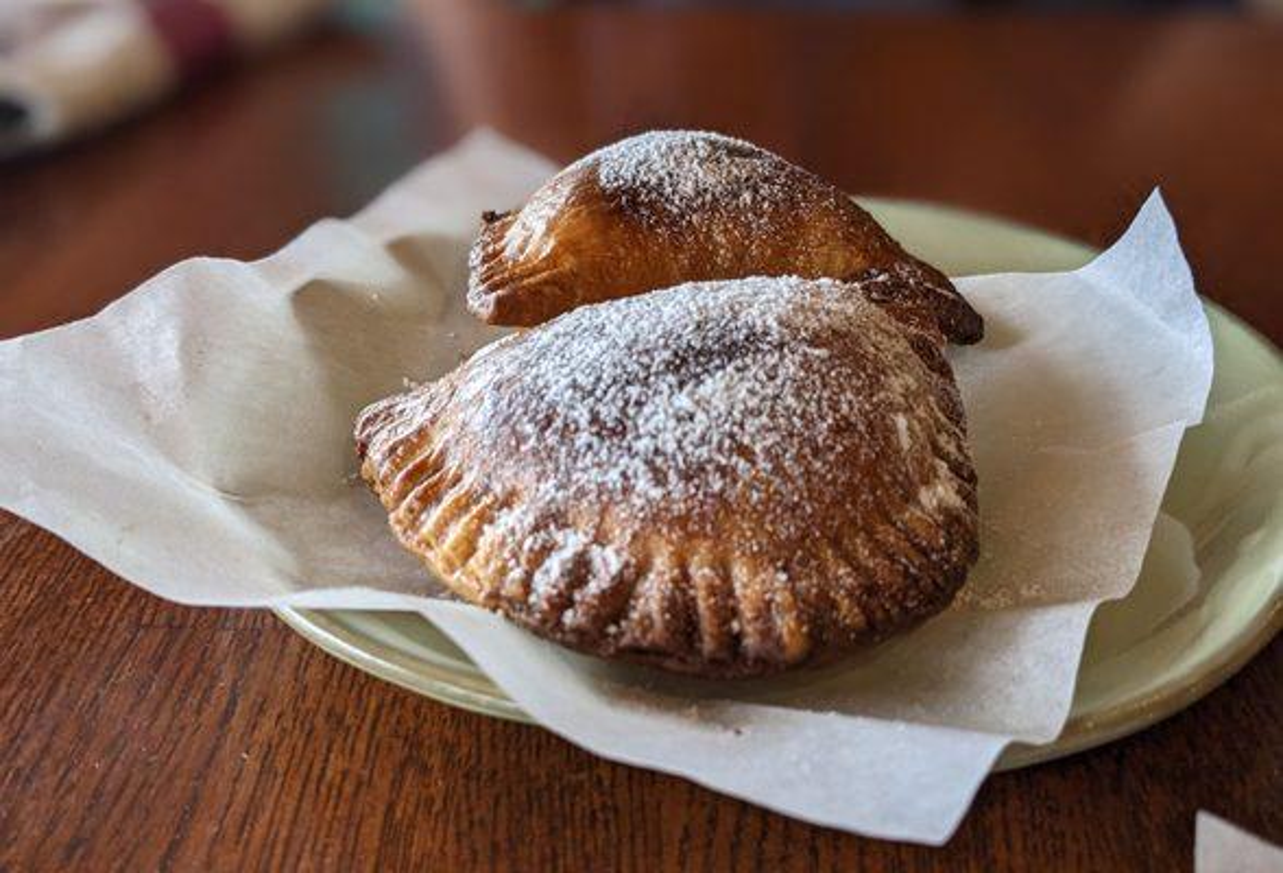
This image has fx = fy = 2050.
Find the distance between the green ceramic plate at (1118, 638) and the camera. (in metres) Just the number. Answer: 0.392
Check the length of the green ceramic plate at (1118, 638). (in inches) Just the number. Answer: 7.5
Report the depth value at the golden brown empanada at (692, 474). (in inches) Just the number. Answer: 15.2
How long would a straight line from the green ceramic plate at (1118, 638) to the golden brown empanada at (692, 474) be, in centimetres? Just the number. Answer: 8.8
